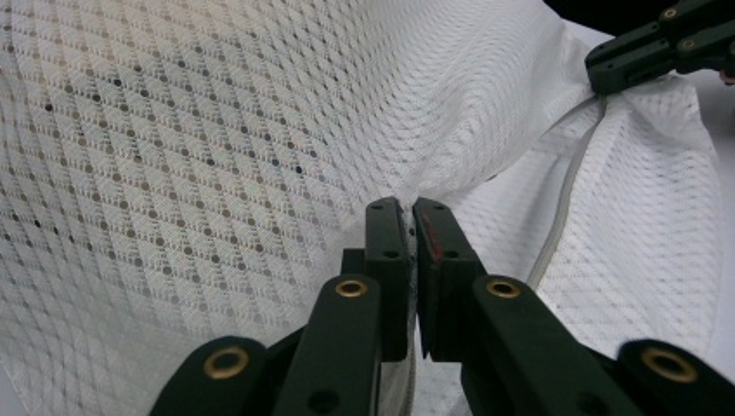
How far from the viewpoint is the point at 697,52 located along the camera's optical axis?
193 mm

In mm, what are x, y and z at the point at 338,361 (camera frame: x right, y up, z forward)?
(-4, -22, 54)

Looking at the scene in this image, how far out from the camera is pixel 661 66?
20.9cm

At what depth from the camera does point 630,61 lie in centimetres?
21.4

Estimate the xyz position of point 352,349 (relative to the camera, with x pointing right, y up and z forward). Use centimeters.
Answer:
(-0.2, -2.2, 5.7)

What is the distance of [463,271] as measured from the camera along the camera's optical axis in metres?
0.078

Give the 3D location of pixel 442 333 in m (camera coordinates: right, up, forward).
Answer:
(0.017, -0.027, 0.081)

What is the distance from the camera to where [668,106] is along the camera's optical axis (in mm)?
214

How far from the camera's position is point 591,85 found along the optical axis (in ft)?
0.762

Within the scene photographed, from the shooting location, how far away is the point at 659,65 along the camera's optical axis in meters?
0.209

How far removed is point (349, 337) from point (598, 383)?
0.115 ft

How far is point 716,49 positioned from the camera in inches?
7.50

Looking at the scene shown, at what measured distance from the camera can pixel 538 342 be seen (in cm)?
5.7
